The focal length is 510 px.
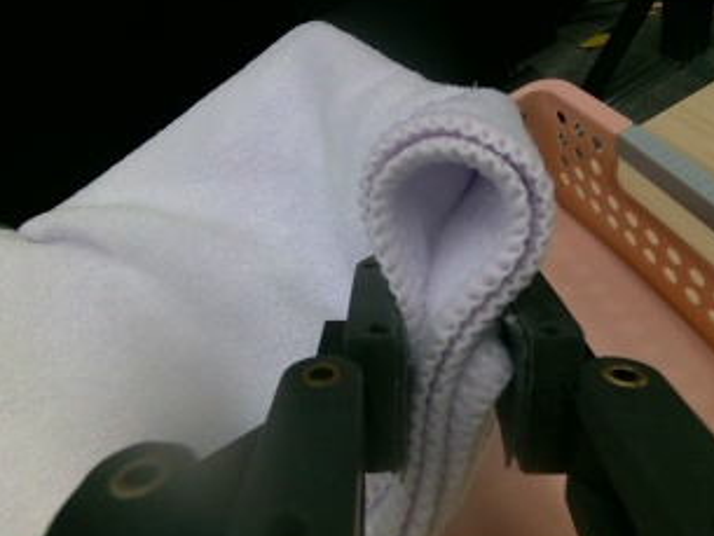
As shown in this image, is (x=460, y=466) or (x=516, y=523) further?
(x=516, y=523)

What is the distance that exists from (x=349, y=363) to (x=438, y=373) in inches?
0.74

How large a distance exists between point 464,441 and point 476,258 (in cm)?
3.1

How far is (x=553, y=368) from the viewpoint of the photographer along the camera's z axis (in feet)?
0.237

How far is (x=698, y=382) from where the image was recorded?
0.229 metres

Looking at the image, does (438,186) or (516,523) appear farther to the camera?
(516,523)

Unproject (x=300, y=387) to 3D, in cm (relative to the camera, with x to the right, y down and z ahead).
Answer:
(-0.7, 1.6, 6.7)

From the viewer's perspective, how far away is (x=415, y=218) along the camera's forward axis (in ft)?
0.285

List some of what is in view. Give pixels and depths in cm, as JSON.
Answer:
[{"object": "doubled hem", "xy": [452, 324], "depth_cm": 8.1}]

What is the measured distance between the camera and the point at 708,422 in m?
0.218

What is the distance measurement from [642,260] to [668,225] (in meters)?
0.038

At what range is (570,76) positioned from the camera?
1275 mm

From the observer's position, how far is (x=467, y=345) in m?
0.081

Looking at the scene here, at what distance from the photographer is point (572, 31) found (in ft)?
4.481

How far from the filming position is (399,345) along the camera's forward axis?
76 millimetres

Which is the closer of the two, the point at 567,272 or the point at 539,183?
the point at 539,183

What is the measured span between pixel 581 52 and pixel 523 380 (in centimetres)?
147.8

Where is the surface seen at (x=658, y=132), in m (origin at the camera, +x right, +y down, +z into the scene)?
(0.203, -0.092, 0.325)
